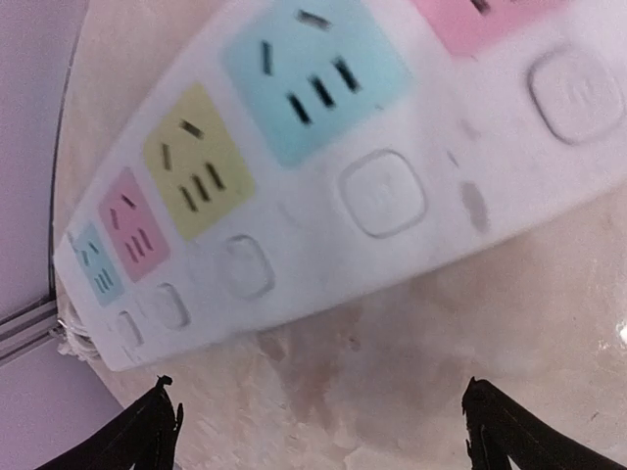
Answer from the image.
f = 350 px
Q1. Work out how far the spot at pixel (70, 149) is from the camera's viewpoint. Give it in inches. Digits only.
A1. 7

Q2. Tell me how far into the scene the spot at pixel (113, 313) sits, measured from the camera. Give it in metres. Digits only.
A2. 0.14

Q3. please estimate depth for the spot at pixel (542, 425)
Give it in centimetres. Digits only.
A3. 6

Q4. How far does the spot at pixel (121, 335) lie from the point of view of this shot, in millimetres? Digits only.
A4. 139

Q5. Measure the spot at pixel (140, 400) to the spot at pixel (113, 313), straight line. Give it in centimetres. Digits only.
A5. 7

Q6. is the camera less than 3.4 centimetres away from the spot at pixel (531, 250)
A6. Nope.

